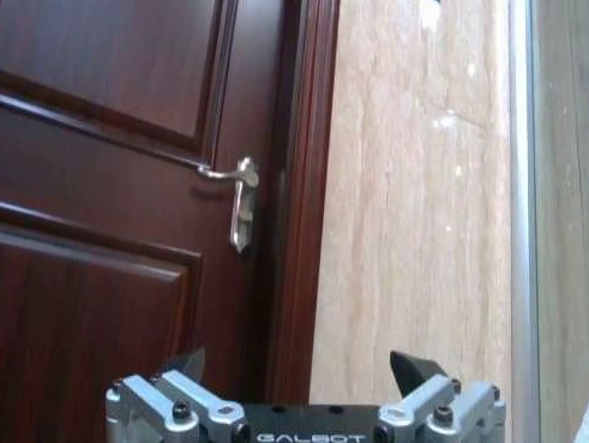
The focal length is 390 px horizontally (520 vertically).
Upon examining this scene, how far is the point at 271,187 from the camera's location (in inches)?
31.10

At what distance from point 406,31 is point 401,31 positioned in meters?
0.01

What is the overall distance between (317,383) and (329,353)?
0.151 ft

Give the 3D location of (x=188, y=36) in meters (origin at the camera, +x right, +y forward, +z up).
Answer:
(-0.216, 0.790, 0.282)

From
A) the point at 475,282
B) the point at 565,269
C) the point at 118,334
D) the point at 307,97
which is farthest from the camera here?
the point at 565,269

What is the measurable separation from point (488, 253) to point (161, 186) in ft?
2.35

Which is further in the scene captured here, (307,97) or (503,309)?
(503,309)

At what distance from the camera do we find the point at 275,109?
84.3 centimetres

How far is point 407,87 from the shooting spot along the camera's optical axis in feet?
2.86

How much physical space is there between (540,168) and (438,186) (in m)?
0.31

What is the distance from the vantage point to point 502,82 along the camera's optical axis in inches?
39.49

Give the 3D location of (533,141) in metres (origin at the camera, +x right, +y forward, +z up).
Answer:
(0.583, 0.974, 0.147)

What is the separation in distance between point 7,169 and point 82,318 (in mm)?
221

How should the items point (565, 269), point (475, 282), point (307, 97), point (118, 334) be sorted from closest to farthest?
point (118, 334), point (307, 97), point (475, 282), point (565, 269)

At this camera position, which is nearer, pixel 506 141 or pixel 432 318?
pixel 432 318

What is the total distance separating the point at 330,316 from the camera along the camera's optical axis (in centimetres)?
71.7

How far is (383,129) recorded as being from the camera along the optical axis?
82.7 centimetres

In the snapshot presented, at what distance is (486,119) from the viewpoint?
0.96m

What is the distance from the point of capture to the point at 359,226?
0.77 metres

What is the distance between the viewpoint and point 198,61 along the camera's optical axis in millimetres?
790

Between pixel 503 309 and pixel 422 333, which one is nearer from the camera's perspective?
pixel 422 333

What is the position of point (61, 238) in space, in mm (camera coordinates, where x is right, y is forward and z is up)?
(-395, 643, -21)

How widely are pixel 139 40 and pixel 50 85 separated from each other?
17.2 cm
